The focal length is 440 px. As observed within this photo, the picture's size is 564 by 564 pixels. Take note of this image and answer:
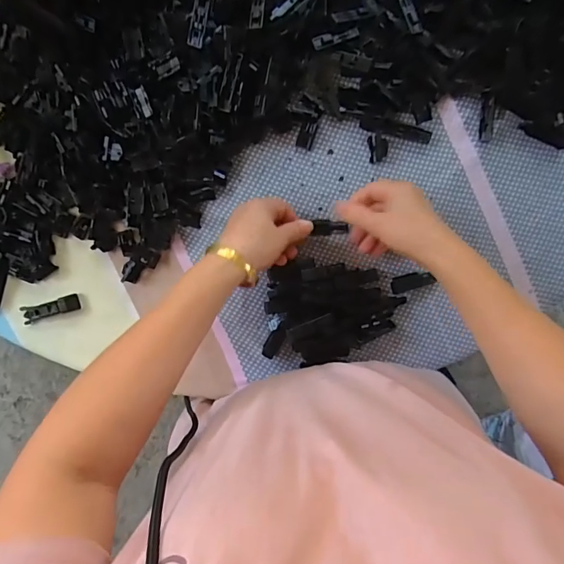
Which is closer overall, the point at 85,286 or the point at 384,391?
the point at 384,391

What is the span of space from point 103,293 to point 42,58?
0.252 metres

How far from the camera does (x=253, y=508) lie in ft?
0.684

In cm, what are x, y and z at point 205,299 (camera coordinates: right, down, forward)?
(-6.3, 1.4, 36.3)

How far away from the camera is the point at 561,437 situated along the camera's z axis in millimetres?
314

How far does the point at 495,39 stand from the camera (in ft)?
1.407

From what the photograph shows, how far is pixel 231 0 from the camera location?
1.351 feet

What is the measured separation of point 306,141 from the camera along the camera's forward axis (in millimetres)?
465

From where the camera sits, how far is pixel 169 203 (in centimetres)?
45.9

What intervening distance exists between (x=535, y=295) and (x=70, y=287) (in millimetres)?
515

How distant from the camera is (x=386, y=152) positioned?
0.467 meters

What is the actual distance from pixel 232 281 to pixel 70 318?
23.8 cm

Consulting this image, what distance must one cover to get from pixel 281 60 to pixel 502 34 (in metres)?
0.216

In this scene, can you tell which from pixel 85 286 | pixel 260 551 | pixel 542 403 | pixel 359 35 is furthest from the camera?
pixel 85 286

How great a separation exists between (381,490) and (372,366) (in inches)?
9.25

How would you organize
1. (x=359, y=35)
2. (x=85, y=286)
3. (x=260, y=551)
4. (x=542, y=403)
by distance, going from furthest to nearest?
1. (x=85, y=286)
2. (x=359, y=35)
3. (x=542, y=403)
4. (x=260, y=551)

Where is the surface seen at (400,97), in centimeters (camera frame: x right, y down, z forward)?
(12.1, -18.9, 44.9)

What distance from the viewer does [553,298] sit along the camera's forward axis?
18.96 inches

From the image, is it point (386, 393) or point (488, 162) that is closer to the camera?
point (386, 393)

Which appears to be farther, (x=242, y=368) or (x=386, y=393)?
(x=242, y=368)

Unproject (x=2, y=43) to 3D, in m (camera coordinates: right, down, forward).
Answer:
(-0.290, -0.248, 0.454)

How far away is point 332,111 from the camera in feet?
1.507

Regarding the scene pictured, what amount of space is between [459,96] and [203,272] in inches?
12.94
